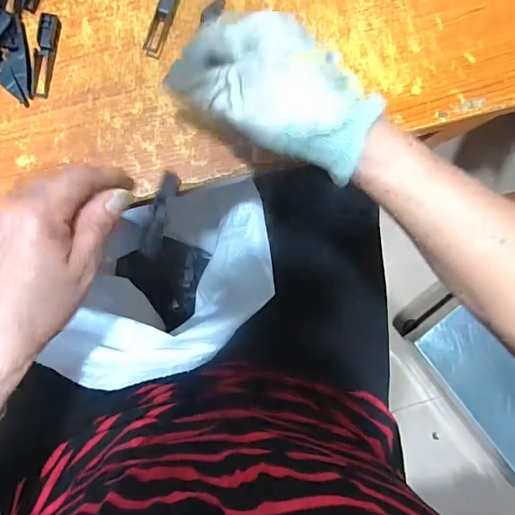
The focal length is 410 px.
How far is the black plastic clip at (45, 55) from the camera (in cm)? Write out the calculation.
Opposite edges: (51, 13), (37, 97)
True span ≈ 6.9 cm
Span in pixels = √((51 - 37)² + (97 - 13)²) = 85 px
Depth = focal length · true span / span in pixels = 410 · 6.9 / 85 = 33.3 cm
